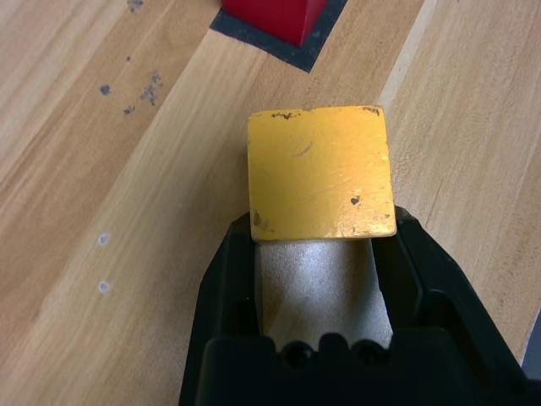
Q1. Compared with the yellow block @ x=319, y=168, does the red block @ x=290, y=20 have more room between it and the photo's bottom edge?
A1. Yes

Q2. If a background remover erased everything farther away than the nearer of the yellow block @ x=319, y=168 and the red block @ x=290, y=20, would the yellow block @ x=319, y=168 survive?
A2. Yes

